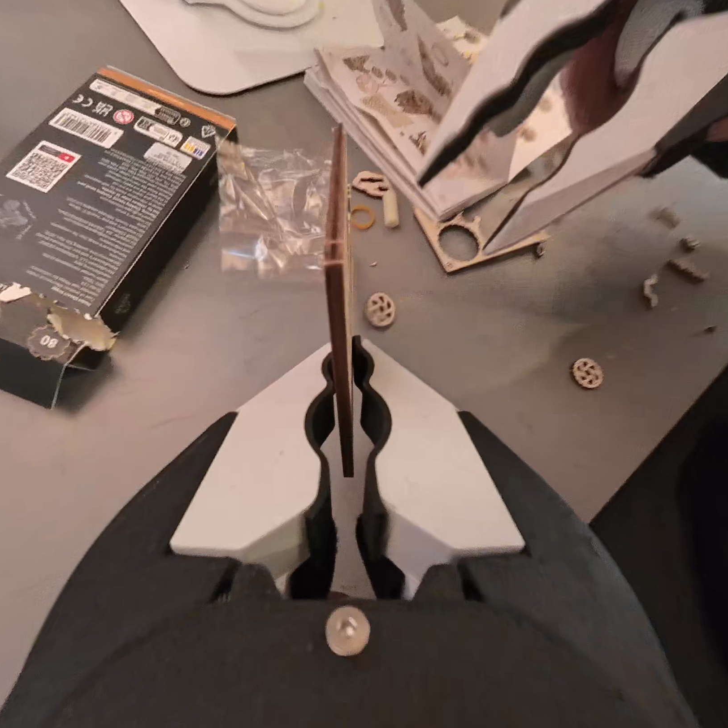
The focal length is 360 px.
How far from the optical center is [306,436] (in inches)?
3.37

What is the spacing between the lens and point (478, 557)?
6.2 cm

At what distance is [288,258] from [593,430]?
23.4 centimetres

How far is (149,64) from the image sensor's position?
276 millimetres

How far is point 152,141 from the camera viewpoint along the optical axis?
0.222m

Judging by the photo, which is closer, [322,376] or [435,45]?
[322,376]

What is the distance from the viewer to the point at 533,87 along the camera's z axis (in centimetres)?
17.9

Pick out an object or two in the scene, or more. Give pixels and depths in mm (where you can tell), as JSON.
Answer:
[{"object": "black box", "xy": [59, 210], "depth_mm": 192}, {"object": "clear plastic bag", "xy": [274, 210]}, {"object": "thin wooden parts sheet", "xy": [339, 248], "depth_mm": 71}, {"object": "open booklet", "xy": [385, 89], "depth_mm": 297}, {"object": "grey table", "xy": [199, 369], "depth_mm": 204}, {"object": "white base plate", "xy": [236, 19], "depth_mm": 307}]

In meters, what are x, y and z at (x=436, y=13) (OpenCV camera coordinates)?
(0.070, -0.342, 0.376)

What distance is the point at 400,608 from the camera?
50 mm

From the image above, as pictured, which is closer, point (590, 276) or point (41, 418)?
point (41, 418)

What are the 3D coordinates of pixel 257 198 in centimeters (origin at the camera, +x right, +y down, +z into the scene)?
(-7.4, -11.2, 25.1)

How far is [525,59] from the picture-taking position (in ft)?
0.499

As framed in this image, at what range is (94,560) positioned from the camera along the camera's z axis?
0.058 m

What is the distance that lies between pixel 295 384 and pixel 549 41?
0.553 feet

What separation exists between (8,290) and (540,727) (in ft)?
0.812

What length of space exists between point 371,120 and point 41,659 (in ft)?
1.080

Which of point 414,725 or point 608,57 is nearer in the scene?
point 414,725
